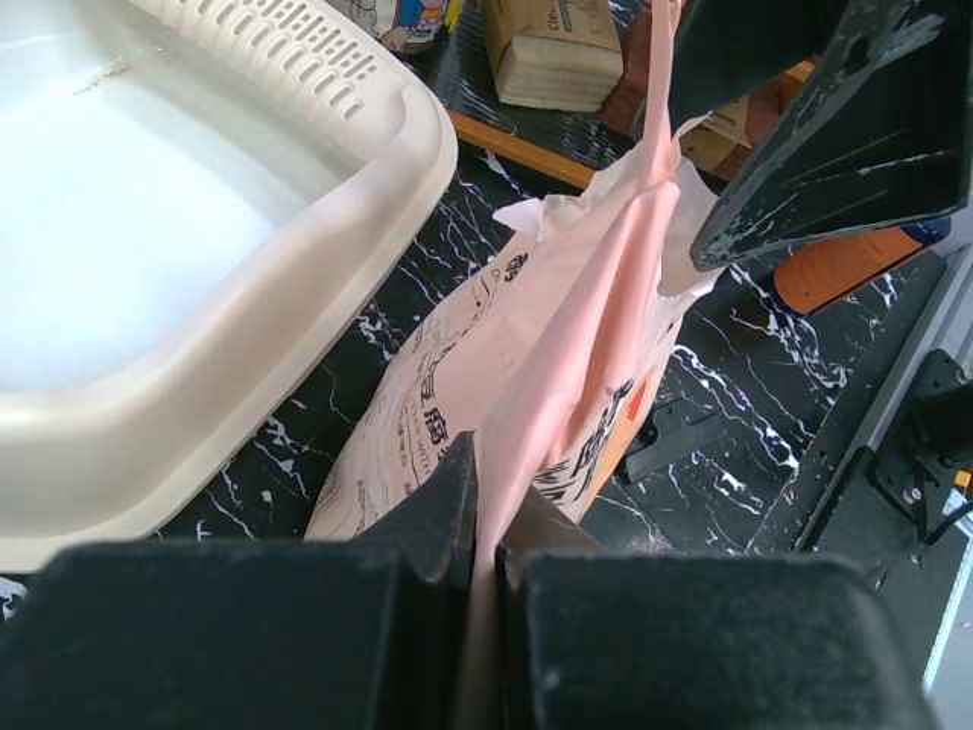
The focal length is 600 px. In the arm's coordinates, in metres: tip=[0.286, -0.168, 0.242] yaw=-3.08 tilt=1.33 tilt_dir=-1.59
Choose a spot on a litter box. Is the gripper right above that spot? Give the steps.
Litter box: pixel (224, 168)
Where the gripper would land: (481, 447)
Offset right in the image ~ -0.124 m
Offset up in the image ~ 0.259 m
Image right, in the arm's axes = (cos(yaw), sin(yaw)) = (cos(-3.08), sin(-3.08)) = (-0.998, -0.062)
Image up, in the arm's axes = (-sin(yaw), cos(yaw)) = (0.062, -0.998)
Move = offset right * image right + offset up * image up = -0.124 * (-0.998, -0.062) + 0.259 * (0.062, -0.998) = (0.140, -0.251) m
New position = tip + move = (0.286, -0.168) + (0.140, -0.251) = (0.426, -0.419) m
Length of the move = sqrt(0.140**2 + (-0.251)**2) = 0.287 m
Lined up (within 0.02 m)? 0.287 >= 0.02, so no
